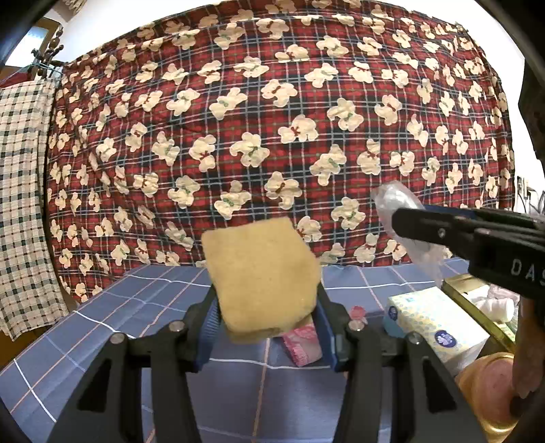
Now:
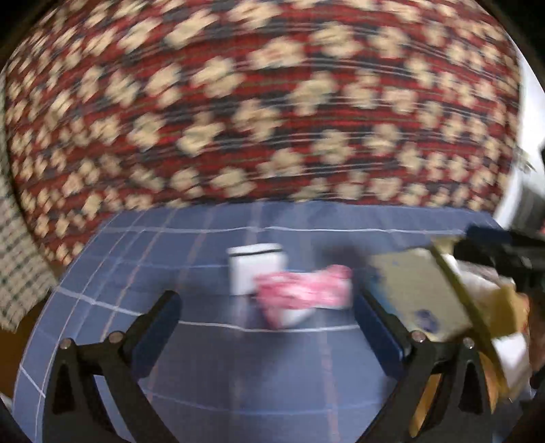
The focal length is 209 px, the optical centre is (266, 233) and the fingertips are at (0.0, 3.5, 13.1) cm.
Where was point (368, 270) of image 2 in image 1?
[386, 311]
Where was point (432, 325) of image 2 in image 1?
[448, 341]
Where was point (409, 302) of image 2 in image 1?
[424, 326]
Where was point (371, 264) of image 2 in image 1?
[387, 305]
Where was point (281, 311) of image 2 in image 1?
[305, 349]
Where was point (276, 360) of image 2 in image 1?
[300, 393]
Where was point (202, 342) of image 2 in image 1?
[228, 376]
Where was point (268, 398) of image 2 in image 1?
[292, 428]
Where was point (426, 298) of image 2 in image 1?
[441, 321]
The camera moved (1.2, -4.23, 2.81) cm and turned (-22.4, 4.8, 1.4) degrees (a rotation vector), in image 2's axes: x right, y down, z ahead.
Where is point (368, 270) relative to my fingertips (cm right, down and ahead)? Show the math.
Match in image 1: (386, 311)
Lens distortion: too large to triangulate
Depth by eye: about 23.5 cm
Right of the camera: about 12.7 cm
Down from the camera: about 4.6 cm
From the fingertips = (right, down, depth) - fingertips = (12.7, 4.6, 23.5) - (0.0, 3.5, 13.1) = (12.7, 1.1, 10.4) cm
Between the fingers? no
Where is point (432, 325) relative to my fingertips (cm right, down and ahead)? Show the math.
Match in image 1: (448, 341)
Lens distortion: too large to triangulate
Depth by eye: about 13.7 cm
Right of the camera: about 15.8 cm
Down from the camera: about 8.9 cm
From the fingertips = (right, down, depth) - fingertips = (15.8, 8.9, 13.7) - (0.0, 3.5, 13.1) = (15.8, 5.4, 0.6) cm
Between the fingers? no
